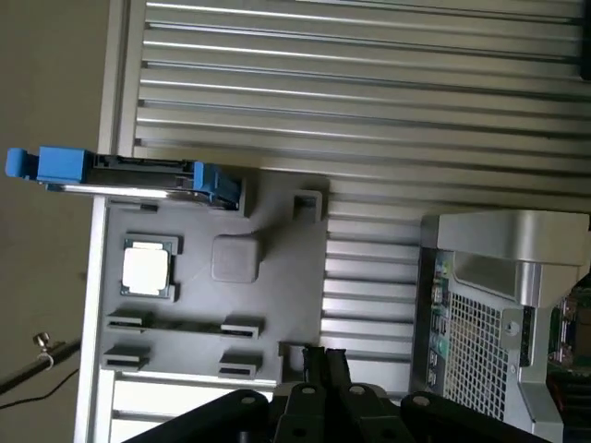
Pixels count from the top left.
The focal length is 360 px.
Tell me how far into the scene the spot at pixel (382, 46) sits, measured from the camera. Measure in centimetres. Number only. 37.5
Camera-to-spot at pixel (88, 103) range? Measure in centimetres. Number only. 122.1
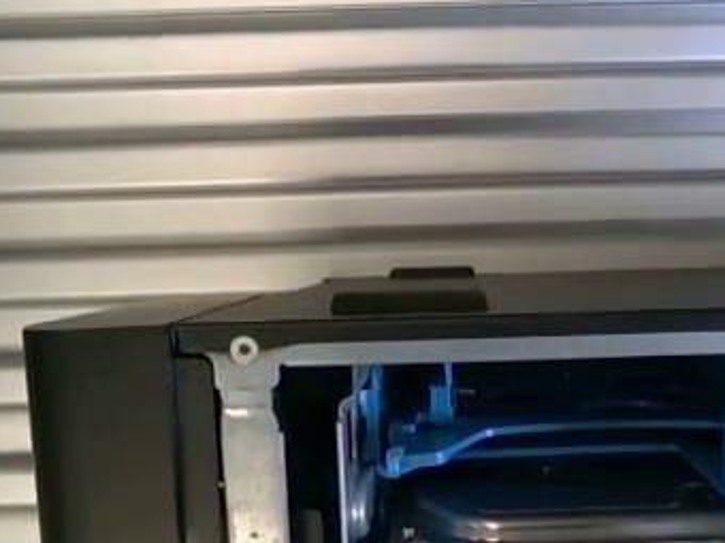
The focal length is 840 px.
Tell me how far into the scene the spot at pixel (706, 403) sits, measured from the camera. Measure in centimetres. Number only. 18.2
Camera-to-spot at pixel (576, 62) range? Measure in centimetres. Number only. 31.2
